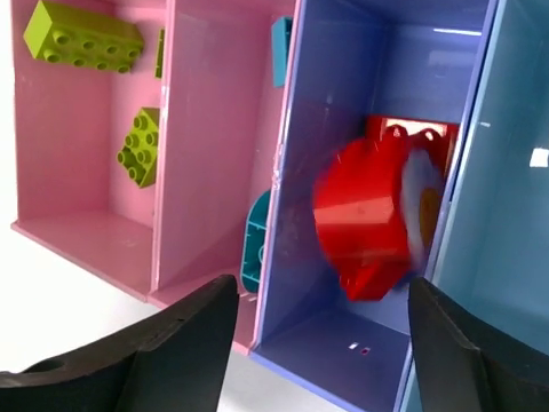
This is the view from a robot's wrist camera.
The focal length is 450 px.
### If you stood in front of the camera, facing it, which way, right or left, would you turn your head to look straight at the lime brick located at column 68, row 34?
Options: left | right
right

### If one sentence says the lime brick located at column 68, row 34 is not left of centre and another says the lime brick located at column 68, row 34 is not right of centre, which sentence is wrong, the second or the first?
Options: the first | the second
the first

